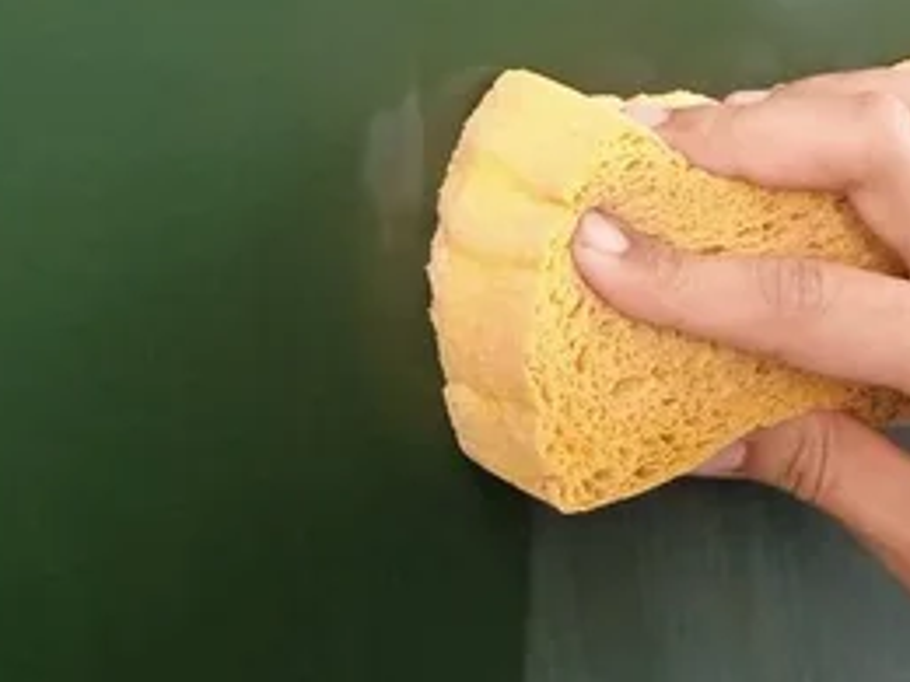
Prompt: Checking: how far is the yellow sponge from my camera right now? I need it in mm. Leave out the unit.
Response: 685

